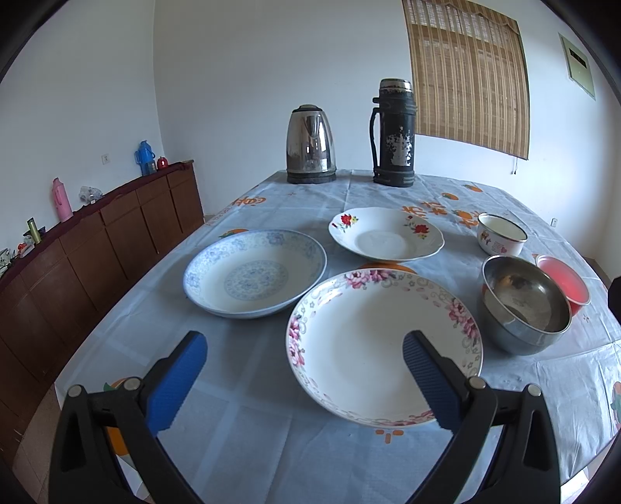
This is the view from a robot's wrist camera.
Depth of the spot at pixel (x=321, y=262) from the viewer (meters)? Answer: 0.280
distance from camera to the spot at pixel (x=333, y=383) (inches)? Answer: 6.9
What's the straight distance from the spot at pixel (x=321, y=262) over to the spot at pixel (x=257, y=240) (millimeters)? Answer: 121
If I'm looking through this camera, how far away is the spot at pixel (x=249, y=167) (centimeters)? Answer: 208.6
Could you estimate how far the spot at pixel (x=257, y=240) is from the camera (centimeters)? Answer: 35.4
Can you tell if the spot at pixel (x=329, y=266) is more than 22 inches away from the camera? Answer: no
